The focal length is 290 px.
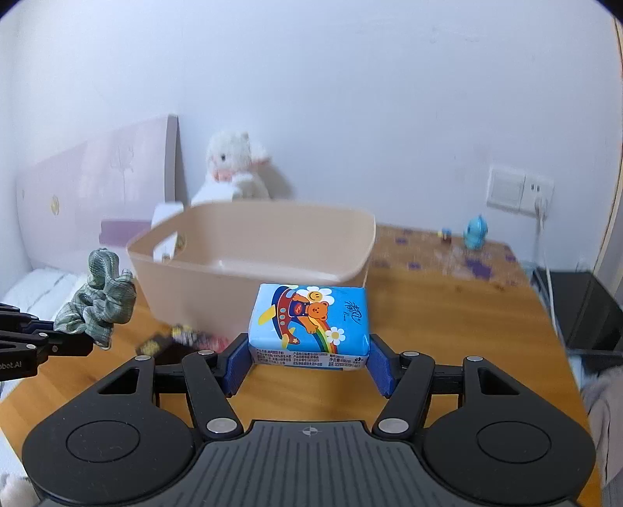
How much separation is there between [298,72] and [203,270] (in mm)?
529

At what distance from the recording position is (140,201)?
2.372 feet

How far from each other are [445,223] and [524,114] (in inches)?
13.09

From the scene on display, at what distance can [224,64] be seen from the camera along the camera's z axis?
561 millimetres

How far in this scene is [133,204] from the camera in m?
0.735

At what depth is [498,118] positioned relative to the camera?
1.510 ft

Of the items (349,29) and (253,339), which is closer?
(253,339)

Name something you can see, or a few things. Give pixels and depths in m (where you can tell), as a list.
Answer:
- blue tissue pack [310,324]: 0.135 m
- bin [241,269]
- scrunchie [99,298]: 0.180 m
- wall socket [520,189]: 0.513 m
- black cube [154,345]: 0.294 m
- blue figurine [477,232]: 0.537 m

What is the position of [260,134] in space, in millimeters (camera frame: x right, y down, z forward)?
(-123, -336, 639)

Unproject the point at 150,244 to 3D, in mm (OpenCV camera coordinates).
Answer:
(-228, -41, 366)

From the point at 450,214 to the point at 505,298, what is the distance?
0.265 m

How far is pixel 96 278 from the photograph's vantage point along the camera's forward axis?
182 millimetres

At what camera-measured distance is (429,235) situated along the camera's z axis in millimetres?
618

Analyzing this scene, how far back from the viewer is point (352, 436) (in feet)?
0.179

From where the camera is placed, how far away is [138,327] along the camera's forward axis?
0.368m

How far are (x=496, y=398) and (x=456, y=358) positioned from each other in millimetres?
290

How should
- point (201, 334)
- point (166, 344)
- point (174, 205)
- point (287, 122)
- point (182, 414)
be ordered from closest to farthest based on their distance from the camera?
point (182, 414) < point (166, 344) < point (201, 334) < point (174, 205) < point (287, 122)

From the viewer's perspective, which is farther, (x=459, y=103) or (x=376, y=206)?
(x=376, y=206)
